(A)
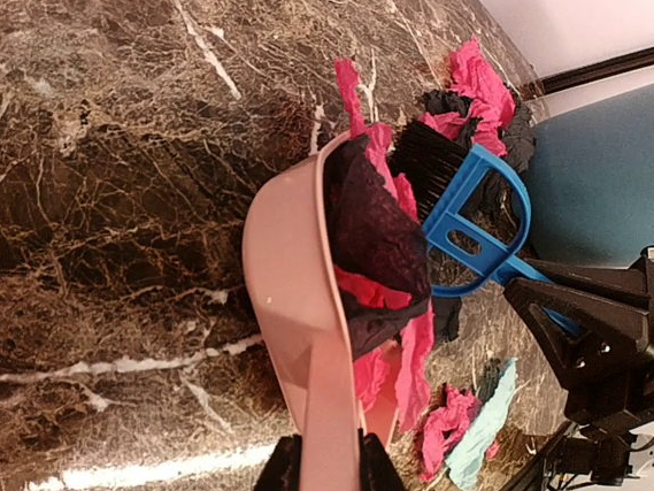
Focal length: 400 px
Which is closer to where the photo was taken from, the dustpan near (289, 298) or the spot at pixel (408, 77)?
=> the dustpan near (289, 298)
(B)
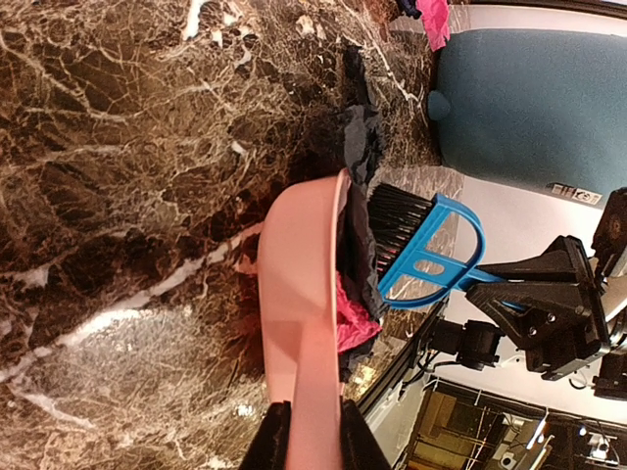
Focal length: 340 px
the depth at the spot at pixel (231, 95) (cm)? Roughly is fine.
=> approx. 13 cm
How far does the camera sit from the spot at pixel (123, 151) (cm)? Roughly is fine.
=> approx. 10 cm
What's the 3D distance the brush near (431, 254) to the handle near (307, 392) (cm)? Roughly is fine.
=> approx. 14 cm
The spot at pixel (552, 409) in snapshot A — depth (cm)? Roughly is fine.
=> approx. 51 cm
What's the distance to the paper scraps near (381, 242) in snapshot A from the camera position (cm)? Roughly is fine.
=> approx. 14 cm
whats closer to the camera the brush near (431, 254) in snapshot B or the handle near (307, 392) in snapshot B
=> the handle
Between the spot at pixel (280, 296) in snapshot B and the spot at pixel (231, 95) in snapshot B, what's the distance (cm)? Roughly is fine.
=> approx. 8 cm
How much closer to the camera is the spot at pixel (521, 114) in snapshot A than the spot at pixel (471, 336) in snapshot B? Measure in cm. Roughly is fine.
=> 16 cm
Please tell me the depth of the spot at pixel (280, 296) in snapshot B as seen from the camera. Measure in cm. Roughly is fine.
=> approx. 13 cm
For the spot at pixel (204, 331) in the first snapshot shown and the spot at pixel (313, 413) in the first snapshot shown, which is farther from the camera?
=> the spot at pixel (204, 331) in the first snapshot shown
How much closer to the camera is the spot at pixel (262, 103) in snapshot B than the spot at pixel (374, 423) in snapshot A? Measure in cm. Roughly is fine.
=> 4 cm
